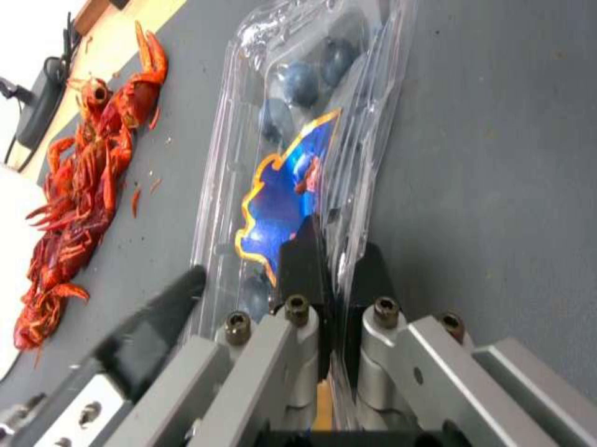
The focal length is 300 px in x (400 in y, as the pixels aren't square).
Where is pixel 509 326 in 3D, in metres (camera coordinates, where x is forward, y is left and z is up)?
(0.101, -0.070, -0.026)

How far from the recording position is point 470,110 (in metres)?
0.126

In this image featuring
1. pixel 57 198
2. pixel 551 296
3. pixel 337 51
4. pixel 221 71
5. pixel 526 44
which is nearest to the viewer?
pixel 551 296

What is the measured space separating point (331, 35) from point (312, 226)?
8.1 centimetres

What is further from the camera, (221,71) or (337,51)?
(221,71)

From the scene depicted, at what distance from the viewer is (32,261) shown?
1.002 ft

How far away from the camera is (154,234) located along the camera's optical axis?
24.1 centimetres

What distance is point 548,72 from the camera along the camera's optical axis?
0.372 feet

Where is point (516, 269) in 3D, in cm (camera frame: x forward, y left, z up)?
(10.4, -7.4, -1.2)

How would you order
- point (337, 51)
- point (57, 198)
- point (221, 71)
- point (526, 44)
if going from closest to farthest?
point (526, 44) → point (337, 51) → point (221, 71) → point (57, 198)

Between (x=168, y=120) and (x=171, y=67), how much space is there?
52 mm

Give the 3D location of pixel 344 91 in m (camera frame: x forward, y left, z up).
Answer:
(0.146, -0.021, 0.048)

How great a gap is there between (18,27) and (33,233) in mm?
577

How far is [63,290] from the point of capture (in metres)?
0.283

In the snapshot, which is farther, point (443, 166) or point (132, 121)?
point (132, 121)

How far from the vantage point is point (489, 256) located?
11.0 centimetres

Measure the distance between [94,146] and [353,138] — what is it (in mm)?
288

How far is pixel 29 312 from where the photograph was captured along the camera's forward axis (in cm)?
28.6

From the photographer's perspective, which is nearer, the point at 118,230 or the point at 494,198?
the point at 494,198

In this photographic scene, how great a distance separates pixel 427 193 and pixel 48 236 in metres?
0.360

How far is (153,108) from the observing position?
0.299 meters

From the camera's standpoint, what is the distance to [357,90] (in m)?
0.141

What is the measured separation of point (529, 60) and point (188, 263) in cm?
20.0
